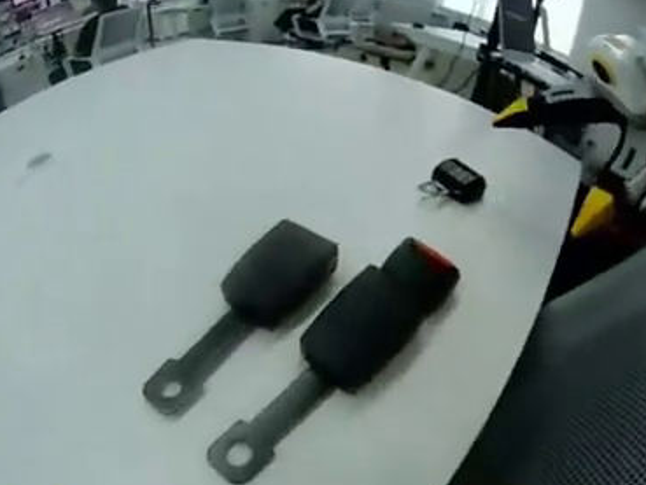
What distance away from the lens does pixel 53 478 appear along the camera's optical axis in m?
0.129

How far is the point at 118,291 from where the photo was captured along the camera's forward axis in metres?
0.228

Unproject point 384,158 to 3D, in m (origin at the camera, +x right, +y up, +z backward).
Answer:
(0.069, 0.094, -0.405)

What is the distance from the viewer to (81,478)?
0.134m

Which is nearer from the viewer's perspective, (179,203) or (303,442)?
(303,442)

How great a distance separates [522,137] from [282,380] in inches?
23.58

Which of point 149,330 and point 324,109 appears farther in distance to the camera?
point 324,109

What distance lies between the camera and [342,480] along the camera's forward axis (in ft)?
0.530

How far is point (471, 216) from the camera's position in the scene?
0.352 m

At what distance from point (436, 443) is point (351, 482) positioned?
5.6 centimetres

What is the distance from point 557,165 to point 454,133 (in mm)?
200

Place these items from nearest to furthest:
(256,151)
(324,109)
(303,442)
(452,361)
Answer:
1. (303,442)
2. (452,361)
3. (256,151)
4. (324,109)

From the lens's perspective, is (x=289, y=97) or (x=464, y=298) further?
(x=289, y=97)

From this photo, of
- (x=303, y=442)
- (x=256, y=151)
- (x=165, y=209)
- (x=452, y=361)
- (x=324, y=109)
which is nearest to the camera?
(x=303, y=442)

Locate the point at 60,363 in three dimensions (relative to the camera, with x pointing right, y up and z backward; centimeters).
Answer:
(-16.2, -6.8, -18.0)

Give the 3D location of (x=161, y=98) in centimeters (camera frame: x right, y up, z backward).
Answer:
(-22.6, 22.5, -49.2)

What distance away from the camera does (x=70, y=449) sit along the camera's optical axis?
0.144m

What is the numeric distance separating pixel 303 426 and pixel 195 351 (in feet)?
0.256

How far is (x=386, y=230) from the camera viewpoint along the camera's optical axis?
31.2 cm

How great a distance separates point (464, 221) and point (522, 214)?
0.095 meters

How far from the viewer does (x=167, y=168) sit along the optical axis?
345 mm

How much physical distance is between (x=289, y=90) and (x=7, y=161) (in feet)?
1.361

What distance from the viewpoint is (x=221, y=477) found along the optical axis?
15.3cm
